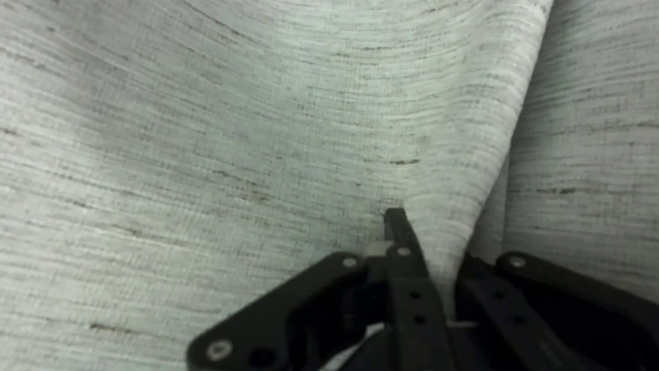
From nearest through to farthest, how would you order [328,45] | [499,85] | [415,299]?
[415,299], [499,85], [328,45]

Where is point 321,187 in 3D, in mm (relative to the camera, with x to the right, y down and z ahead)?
(-4, 1, 187)

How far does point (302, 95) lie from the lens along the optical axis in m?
0.202

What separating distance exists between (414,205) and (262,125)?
0.277 ft

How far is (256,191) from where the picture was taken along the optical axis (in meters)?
0.180

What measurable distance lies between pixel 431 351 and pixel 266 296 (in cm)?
4.6

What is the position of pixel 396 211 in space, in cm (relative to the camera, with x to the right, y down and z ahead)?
(2.8, 1.1, 16.3)

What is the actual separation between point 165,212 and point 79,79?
6.7 centimetres

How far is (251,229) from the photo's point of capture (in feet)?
0.573

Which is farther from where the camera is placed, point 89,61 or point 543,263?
point 89,61

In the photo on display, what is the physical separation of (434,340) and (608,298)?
0.180 ft

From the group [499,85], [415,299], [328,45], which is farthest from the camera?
[328,45]

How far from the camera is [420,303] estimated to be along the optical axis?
3.73 inches

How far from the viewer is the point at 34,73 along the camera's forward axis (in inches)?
6.29

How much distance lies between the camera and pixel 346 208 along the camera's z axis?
0.605 ft

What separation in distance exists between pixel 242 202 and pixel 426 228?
8.3 centimetres

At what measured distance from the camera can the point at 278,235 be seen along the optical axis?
17.7cm

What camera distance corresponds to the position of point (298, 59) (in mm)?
208

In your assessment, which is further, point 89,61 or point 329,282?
point 89,61

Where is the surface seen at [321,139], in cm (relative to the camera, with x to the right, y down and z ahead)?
(-0.4, -2.3, 19.6)

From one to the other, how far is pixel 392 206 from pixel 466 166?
49 mm

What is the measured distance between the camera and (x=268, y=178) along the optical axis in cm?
18.4

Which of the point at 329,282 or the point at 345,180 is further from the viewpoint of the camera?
the point at 345,180
